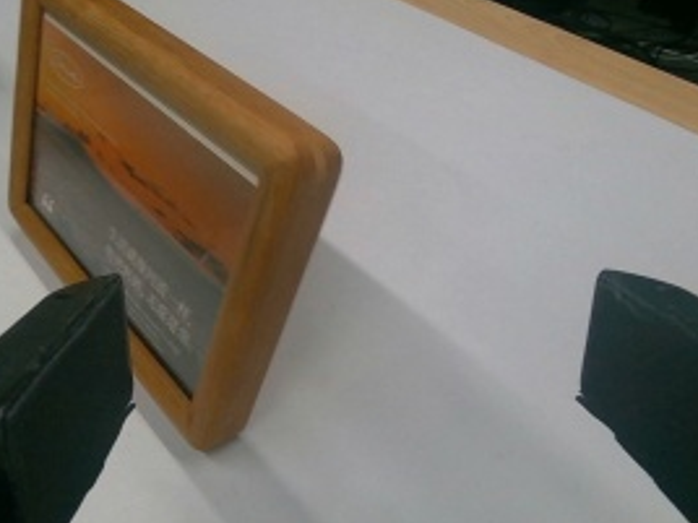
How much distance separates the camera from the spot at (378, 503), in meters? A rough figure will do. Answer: 0.20 m.
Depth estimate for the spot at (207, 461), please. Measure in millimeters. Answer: 207 mm.
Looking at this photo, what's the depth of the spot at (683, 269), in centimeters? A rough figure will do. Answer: 29 cm.
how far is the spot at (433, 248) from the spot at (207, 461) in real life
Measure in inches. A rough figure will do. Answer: 6 in.
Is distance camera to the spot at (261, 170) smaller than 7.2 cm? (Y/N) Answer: N.
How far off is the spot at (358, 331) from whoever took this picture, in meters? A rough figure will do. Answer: 0.25 m.
